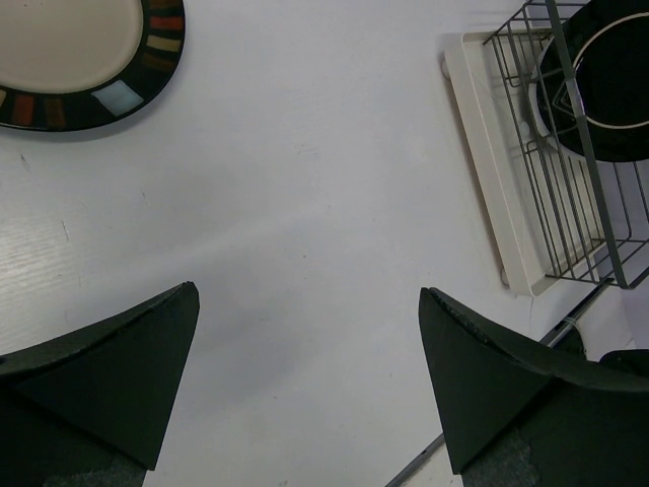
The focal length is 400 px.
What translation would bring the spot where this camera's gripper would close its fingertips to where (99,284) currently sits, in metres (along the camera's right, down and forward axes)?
(-0.172, 0.013, 0.165)

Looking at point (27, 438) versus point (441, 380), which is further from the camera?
point (441, 380)

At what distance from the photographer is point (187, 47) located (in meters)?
0.367

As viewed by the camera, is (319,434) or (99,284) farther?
(319,434)

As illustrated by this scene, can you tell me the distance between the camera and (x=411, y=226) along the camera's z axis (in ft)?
1.649

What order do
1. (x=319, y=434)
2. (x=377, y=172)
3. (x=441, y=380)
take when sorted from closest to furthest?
1. (x=441, y=380)
2. (x=319, y=434)
3. (x=377, y=172)

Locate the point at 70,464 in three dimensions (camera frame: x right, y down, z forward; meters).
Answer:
(-0.050, 0.043, 0.078)

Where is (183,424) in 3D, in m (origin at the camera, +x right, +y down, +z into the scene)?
(-0.121, 0.154, 0.339)

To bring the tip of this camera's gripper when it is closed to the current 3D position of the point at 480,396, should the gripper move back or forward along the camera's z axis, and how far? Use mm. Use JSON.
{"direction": "back", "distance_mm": 56}

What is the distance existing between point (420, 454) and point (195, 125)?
453 millimetres

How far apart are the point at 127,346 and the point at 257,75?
365 mm

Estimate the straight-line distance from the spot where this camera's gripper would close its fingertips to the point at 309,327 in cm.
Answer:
27.2

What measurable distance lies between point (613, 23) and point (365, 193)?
0.398 meters

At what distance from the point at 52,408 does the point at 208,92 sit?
355 mm

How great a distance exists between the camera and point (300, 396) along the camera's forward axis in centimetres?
40.1

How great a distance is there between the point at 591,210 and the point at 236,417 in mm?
661

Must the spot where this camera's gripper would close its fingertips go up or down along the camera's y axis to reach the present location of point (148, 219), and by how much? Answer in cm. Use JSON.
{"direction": "up", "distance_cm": 4.0}

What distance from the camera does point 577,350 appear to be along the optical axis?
2.222 ft

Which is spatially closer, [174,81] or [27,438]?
[27,438]

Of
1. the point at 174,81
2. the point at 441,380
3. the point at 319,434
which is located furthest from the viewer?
the point at 319,434

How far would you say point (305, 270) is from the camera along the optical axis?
416 millimetres

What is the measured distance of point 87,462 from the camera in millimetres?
83

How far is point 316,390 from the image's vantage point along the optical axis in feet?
1.350

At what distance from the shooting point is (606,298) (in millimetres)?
764

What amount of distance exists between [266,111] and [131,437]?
1.174 feet

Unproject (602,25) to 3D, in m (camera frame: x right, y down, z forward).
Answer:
(0.365, -0.287, 0.513)

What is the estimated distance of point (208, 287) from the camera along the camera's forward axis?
14.18 inches
